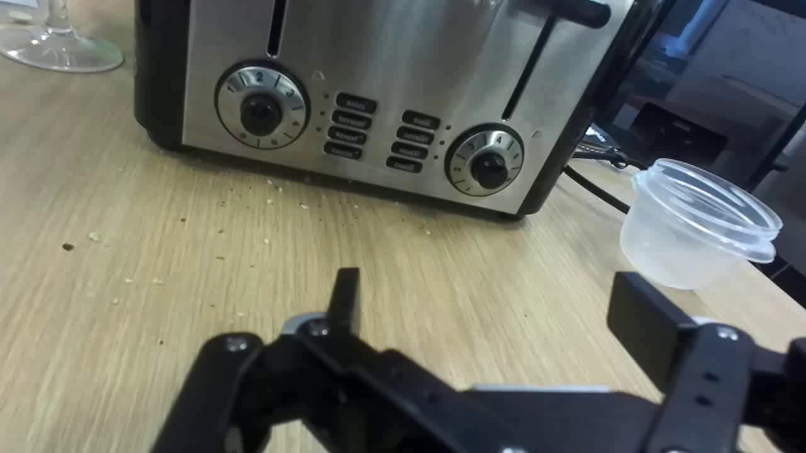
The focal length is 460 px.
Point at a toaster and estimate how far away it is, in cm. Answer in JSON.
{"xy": [426, 98], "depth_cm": 27.0}
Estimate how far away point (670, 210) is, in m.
0.312
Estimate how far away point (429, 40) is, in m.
0.250
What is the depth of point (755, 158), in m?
1.516
